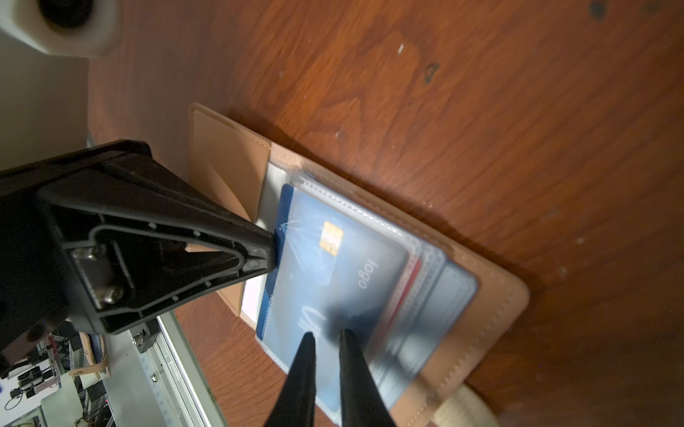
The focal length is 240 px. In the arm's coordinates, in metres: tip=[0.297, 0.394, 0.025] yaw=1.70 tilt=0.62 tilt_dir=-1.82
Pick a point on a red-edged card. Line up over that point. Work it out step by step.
Red-edged card: pixel (412, 281)
Where the gripper would land: (342, 325)
Error right in the image ≈ 0.027 m
Error up in the image ≈ 0.029 m
Image right, in the arm's axes = (cos(yaw), sin(yaw)) = (cos(1.70), sin(1.70)) = (-0.129, 0.992)
Image up, in the arm's axes = (-sin(yaw), cos(yaw)) = (-0.992, -0.129)
Move = error right * image right + error up * image up = 0.027 * (-0.129, 0.992) + 0.029 * (-0.992, -0.129) = (-0.032, 0.023) m
Goal = tip + move = (0.297, 0.394) + (-0.032, 0.023) = (0.265, 0.417) m
Distance to move = sqrt((-0.032)^2 + 0.023^2) = 0.039 m
Already lined up (within 0.02 m)? 0.039 >= 0.02, so no
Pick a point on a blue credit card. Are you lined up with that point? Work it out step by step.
Blue credit card: pixel (325, 281)
Where the gripper would land: (342, 325)
Error right in the image ≈ -0.009 m
Error up in the image ≈ 0.017 m
Image right, in the arm's axes = (cos(yaw), sin(yaw)) = (cos(1.70), sin(1.70)) = (-0.129, 0.992)
Image up, in the arm's axes = (-sin(yaw), cos(yaw)) = (-0.992, -0.129)
Move = error right * image right + error up * image up = -0.009 * (-0.129, 0.992) + 0.017 * (-0.992, -0.129) = (-0.016, -0.011) m
Goal = tip + move = (0.297, 0.394) + (-0.016, -0.011) = (0.281, 0.383) m
Distance to move = sqrt((-0.016)^2 + (-0.011)^2) = 0.019 m
Lined up (within 0.02 m)? 0.019 < 0.02, so yes
